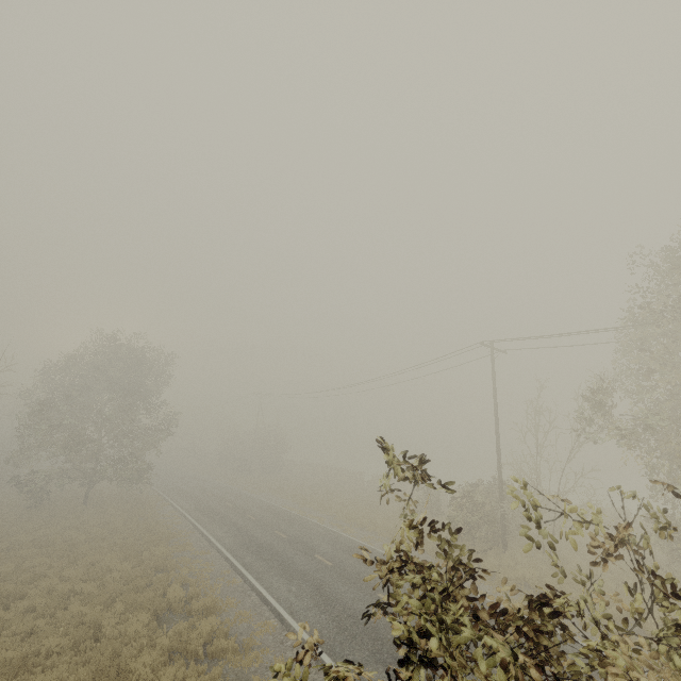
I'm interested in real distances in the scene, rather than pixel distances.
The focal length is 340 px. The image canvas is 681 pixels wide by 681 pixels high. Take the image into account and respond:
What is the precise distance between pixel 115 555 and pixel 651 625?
21593 millimetres

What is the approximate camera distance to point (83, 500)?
27.2 metres

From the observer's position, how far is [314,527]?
22703 millimetres

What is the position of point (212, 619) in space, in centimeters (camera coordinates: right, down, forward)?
(-404, 879, 1072)

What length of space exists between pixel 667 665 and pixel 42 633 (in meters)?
15.9

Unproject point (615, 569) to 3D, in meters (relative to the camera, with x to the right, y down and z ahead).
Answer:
(13.39, 11.16, 16.58)

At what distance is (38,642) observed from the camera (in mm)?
10391

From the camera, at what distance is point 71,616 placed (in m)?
11.8

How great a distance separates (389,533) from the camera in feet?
71.9

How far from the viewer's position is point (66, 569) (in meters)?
14.6

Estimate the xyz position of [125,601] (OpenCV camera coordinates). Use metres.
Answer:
(-8.23, 9.98, 13.01)

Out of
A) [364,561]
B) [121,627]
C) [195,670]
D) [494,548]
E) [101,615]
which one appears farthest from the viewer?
[494,548]

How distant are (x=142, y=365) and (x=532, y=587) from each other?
101 ft

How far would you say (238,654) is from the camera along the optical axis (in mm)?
9969

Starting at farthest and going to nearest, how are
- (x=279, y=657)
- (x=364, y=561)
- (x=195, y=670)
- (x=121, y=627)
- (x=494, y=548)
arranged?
(x=494, y=548), (x=121, y=627), (x=279, y=657), (x=195, y=670), (x=364, y=561)

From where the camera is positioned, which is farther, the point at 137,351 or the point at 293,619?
the point at 137,351

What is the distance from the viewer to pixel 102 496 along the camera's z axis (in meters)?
30.8

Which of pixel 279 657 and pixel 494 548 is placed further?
pixel 494 548

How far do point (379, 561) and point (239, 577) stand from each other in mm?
15255

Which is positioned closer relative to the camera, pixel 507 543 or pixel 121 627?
pixel 121 627

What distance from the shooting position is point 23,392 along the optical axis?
25062mm
